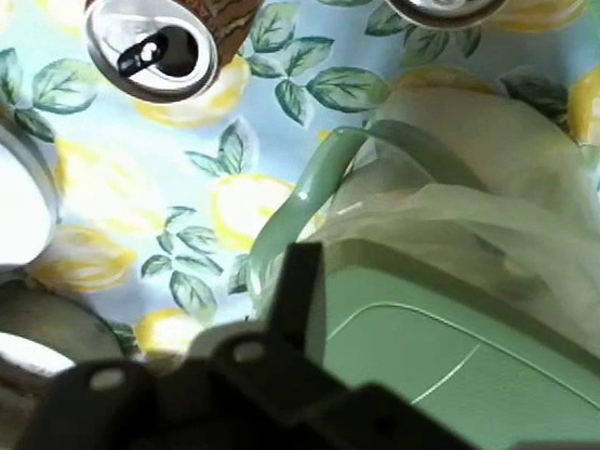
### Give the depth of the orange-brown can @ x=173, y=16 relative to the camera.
31.0 centimeters

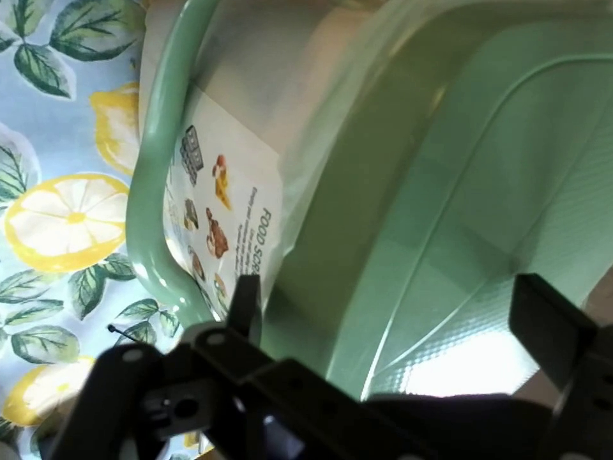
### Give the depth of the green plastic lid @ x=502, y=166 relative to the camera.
12.9 centimeters

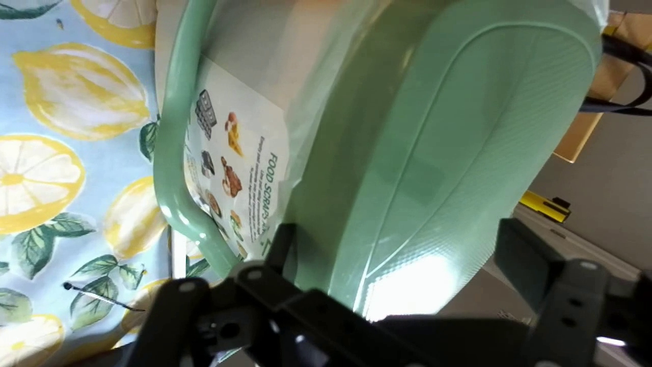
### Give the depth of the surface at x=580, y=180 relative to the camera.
268.0 centimeters

